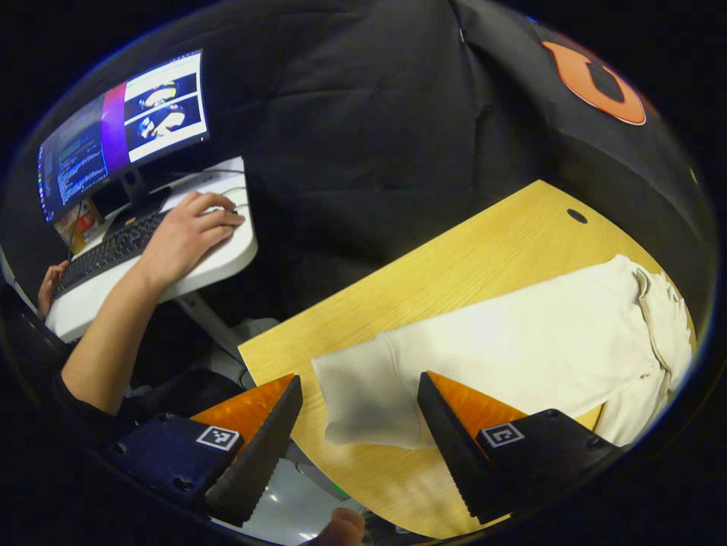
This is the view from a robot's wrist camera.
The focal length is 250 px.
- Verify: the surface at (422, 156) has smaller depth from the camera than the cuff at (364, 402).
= no
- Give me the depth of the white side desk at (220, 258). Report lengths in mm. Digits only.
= 247
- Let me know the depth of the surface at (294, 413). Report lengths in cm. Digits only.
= 11.3
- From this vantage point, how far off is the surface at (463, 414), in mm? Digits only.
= 87
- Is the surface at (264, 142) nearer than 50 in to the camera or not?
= yes
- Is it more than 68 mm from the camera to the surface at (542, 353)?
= yes
